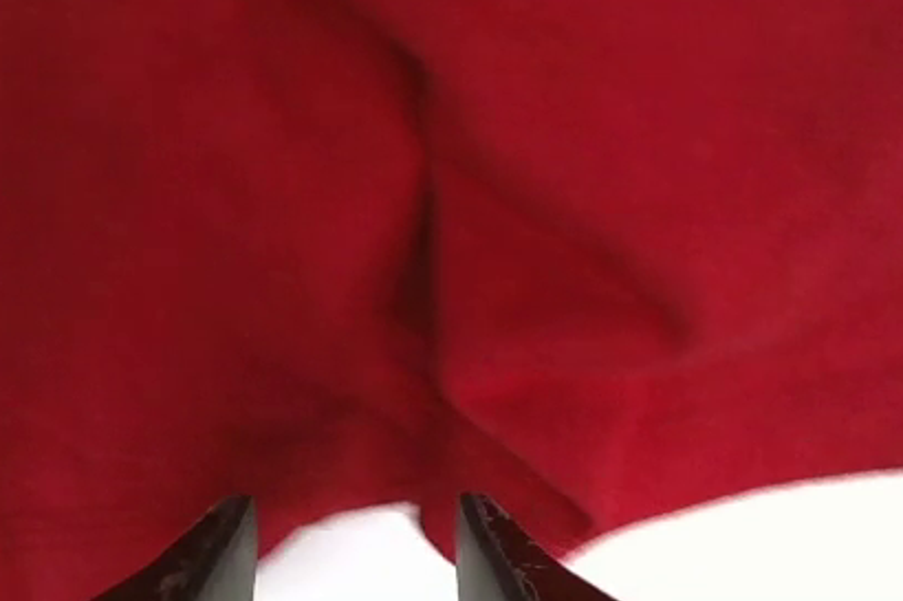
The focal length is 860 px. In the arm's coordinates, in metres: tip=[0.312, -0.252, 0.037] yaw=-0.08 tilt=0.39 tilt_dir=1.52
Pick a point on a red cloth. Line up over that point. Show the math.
Red cloth: pixel (113, 203)
Going straight down, the gripper lands at: (353, 462)
Gap right in the picture ≈ -0.037 m
Gap up in the picture ≈ 0.051 m
Picture right, in the arm's axes = (cos(yaw), sin(yaw)) = (cos(-0.08), sin(-0.08)) = (0.997, -0.080)
Picture up, in the arm's axes = (-sin(yaw), cos(yaw)) = (0.080, 0.997)
Move = gap right * picture right + gap up * picture up = -0.037 * (0.997, -0.080) + 0.051 * (0.080, 0.997) = (-0.033, 0.054) m
New position = tip + move = (0.312, -0.252) + (-0.033, 0.054) = (0.279, -0.198) m
Distance to move = sqrt((-0.033)^2 + 0.054^2) = 0.063 m
Lined up already (within 0.02 m)? 0.063 >= 0.02, so no
